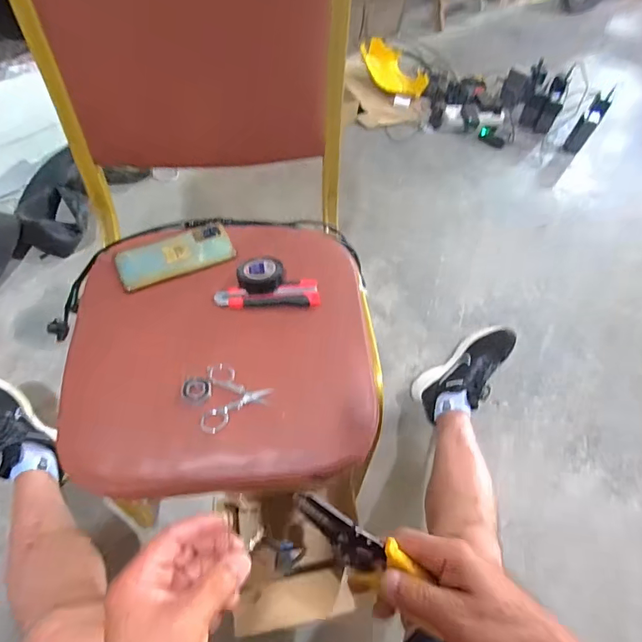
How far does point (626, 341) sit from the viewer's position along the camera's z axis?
3.535ft

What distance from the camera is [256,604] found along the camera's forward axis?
2.248 ft

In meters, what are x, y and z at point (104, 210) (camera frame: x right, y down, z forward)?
(-0.337, -0.172, 0.666)

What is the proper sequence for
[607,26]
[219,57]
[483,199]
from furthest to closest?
[607,26] > [483,199] > [219,57]

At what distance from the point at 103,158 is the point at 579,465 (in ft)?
3.513

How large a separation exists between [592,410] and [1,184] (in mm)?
1676

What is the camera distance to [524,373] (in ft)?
3.422

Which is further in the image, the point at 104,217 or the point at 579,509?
the point at 579,509

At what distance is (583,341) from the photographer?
1.102 m

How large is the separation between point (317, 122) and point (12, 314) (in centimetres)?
92.0

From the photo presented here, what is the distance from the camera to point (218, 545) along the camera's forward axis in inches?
12.93

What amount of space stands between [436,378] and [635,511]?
0.486 meters

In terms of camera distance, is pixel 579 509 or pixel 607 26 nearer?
pixel 579 509

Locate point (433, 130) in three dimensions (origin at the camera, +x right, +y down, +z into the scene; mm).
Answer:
(392, -665, 1494)

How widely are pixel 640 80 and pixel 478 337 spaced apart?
1.742 metres

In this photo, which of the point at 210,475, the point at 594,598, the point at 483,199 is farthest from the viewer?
the point at 483,199

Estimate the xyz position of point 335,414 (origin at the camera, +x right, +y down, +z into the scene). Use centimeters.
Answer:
(1.7, 11.4, 51.8)

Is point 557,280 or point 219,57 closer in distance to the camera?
point 219,57

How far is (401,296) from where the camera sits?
1160mm

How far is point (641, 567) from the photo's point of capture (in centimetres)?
82.9

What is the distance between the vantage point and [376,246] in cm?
122.4

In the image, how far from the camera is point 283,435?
49.9 cm

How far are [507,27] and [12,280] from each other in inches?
89.70
